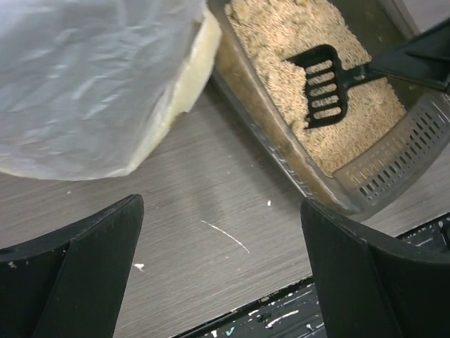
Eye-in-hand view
In image coordinates, the crinkled white bag at (99, 75) lies on the following side of the gripper: left.
toward the crinkled white bag at (99, 75), the camera-relative depth direction for the black slotted scoop at (420, 61): closer
Left/right direction to push the crinkled white bag at (99, 75) to the black slotted scoop at (420, 61): right.
